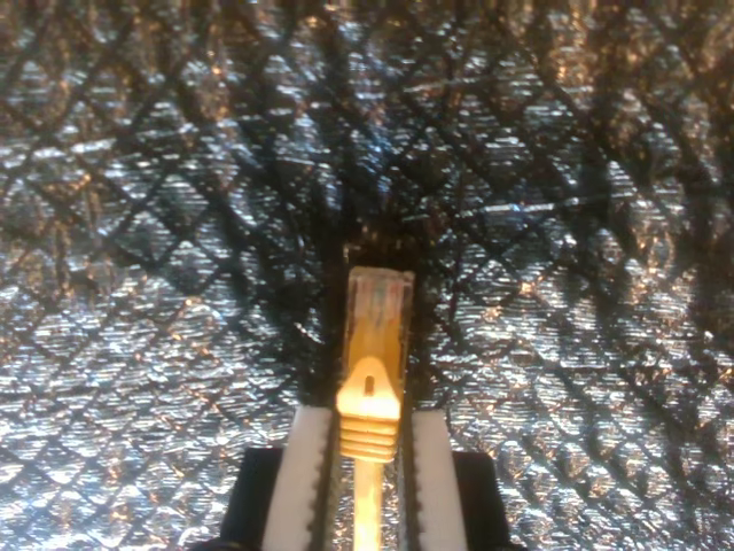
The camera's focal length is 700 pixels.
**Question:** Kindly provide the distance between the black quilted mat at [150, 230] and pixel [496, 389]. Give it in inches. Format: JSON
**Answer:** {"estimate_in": 2.9}

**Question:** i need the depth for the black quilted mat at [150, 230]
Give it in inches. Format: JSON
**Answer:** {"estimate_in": 4.8}

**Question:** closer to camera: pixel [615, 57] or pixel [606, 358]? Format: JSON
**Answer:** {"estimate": "pixel [615, 57]"}

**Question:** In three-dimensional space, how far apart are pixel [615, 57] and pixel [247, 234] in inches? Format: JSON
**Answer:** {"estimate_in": 2.7}

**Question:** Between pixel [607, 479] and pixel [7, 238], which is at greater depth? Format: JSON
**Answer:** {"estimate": "pixel [607, 479]"}

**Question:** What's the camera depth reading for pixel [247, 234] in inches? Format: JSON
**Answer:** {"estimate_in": 4.8}

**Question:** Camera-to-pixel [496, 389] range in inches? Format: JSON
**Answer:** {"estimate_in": 5.6}

